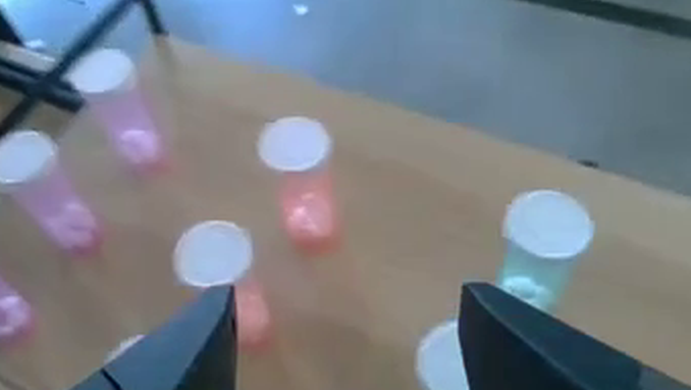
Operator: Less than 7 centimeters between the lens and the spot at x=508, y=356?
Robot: no
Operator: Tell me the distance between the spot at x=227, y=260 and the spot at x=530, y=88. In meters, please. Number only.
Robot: 1.590
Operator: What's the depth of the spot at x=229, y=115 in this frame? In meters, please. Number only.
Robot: 0.347
